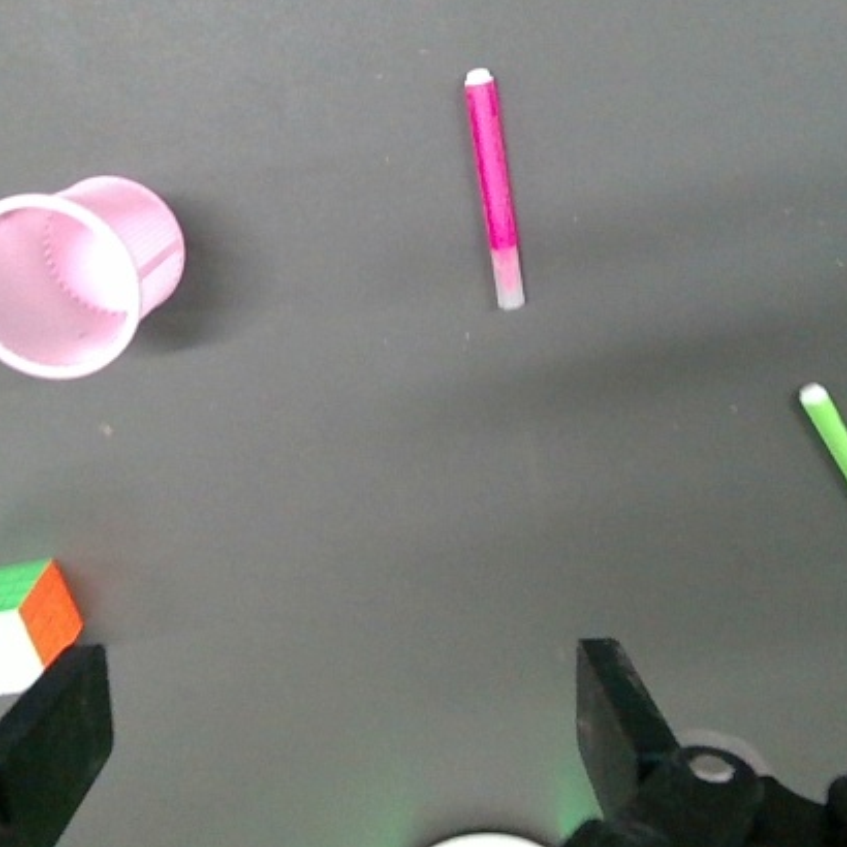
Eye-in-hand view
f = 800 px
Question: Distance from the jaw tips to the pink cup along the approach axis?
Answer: 31.1cm

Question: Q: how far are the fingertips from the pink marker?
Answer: 33.6cm

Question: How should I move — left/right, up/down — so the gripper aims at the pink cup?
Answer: 18.7cm left; 10.1cm up

